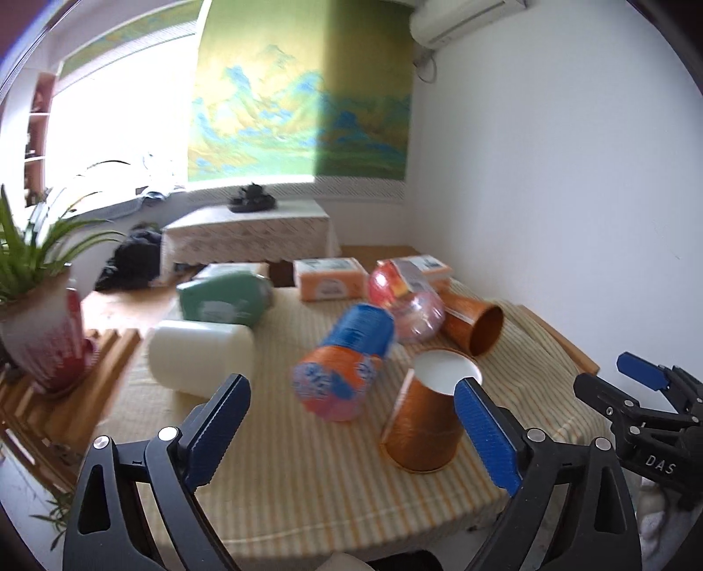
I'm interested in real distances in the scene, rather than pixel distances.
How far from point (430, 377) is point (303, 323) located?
0.790 feet

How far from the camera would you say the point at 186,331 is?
21.1 centimetres

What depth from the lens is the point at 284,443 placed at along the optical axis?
0.660ft

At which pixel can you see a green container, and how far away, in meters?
(224, 299), 0.298 meters

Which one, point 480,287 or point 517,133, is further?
point 480,287

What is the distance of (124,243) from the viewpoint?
39.73 inches

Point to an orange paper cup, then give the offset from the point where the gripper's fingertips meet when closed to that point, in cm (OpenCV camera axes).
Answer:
[424,421], offset (4.8, 4.8, 3.3)

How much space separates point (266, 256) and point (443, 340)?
34.78 inches

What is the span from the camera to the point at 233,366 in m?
0.215

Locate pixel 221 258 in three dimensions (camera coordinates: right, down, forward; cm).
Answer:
(-54.5, -17.0, 102.0)

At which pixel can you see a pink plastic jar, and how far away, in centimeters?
(406,302), 31.7 centimeters

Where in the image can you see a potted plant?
[39, 316]

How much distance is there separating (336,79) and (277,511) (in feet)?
6.379

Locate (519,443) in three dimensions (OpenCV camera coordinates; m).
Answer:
(0.050, 0.044, 0.062)

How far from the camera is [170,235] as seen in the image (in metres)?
0.920

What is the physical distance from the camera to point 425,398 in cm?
16.1

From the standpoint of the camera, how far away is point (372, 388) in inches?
10.69

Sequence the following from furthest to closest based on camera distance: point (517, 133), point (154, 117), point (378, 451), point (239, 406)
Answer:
point (154, 117) → point (517, 133) → point (378, 451) → point (239, 406)

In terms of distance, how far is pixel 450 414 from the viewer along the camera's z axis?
0.157 m

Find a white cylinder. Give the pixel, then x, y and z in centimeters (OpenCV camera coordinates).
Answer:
[200,356], at (-12.9, 4.8, 19.8)

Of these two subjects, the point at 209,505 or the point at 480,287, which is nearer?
the point at 209,505

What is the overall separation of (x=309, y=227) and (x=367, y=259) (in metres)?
0.635
